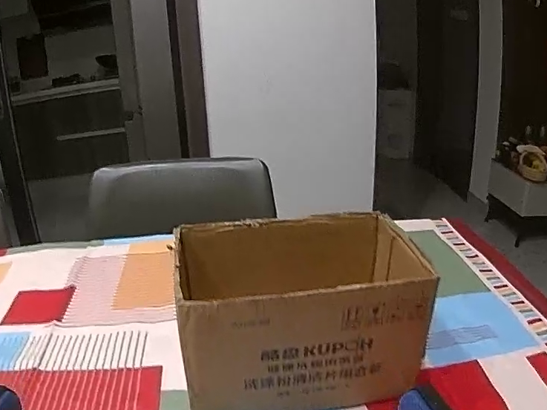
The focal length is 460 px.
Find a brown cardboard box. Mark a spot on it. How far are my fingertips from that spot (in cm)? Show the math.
Where the fingertips would meet: at (208, 378), depth ≈ 13.1 cm
Brown cardboard box: at (295, 316), depth ≈ 37.0 cm
Forward = object depth − fingertip depth = 37.0 − 13.1 = 23.9 cm
Right of the fingertips ≈ 7.1 cm
Down from the fingertips ≈ 1.2 cm
Distance = √(forward² + right² + down²) = √(23.9² + 7.1² + 1.2²) = 25.0 cm
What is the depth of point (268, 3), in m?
1.298
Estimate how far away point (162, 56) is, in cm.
149.2
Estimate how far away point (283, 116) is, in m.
1.481
